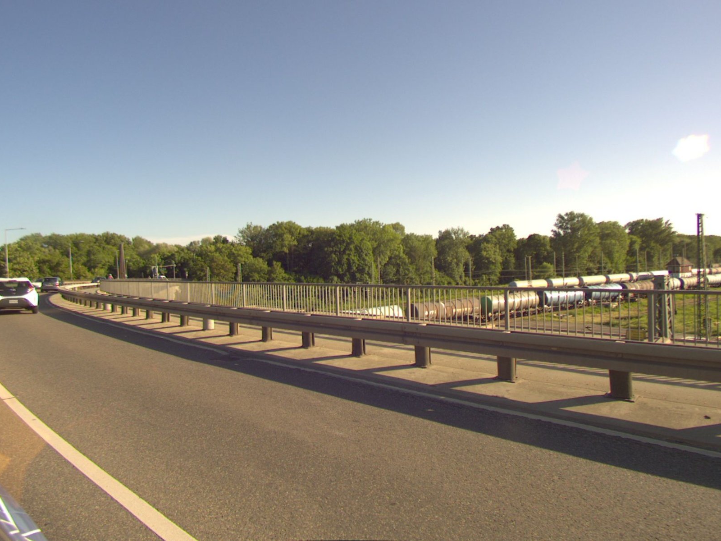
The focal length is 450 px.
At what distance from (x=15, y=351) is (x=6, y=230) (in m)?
74.4

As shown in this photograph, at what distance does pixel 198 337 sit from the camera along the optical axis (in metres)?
10.2

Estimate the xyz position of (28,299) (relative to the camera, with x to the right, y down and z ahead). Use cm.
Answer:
(-1299, 110, 1729)

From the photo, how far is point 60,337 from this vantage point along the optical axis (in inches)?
418

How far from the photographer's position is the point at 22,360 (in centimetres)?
762

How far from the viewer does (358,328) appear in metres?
7.23

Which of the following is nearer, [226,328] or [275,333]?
[275,333]

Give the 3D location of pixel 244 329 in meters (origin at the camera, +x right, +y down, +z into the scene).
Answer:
(-2.82, 1.39, 10.82)

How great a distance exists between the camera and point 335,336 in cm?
931

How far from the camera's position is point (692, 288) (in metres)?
6.82

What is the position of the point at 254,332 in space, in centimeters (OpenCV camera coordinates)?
(-245, 138, 1029)

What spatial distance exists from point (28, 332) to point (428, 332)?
36.0 feet

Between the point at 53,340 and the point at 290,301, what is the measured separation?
5920 millimetres

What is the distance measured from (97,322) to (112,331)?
2.32m

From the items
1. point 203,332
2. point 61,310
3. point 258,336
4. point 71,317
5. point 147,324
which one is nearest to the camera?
point 258,336

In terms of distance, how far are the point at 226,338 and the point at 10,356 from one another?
12.7ft

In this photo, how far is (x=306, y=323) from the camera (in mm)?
8053

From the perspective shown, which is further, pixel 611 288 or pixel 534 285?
pixel 534 285

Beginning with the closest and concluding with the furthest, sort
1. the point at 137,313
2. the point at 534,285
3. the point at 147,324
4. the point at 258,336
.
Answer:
the point at 534,285 → the point at 258,336 → the point at 147,324 → the point at 137,313

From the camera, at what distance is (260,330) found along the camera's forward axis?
10.6 metres

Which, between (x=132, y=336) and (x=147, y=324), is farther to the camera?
(x=147, y=324)

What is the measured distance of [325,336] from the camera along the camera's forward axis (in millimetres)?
9403

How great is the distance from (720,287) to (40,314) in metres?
21.4
